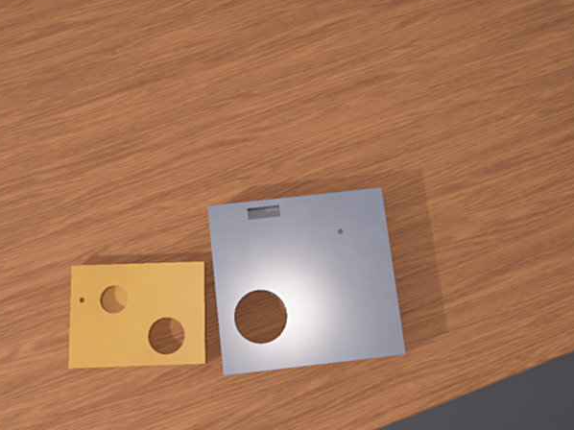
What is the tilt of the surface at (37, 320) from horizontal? 0°.
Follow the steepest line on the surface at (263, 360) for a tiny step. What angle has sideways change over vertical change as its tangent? 90°.
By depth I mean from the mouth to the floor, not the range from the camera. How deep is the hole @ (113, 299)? 1 centimeter.
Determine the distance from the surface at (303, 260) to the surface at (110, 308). 20 centimeters.
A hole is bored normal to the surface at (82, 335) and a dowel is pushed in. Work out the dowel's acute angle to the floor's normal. 0°.
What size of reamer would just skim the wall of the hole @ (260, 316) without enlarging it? 5 centimeters.
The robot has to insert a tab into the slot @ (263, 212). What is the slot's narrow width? 1 centimeter.
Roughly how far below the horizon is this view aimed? 80°.
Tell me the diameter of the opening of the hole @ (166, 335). 4 centimeters.
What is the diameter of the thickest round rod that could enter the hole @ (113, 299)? 3 centimeters.
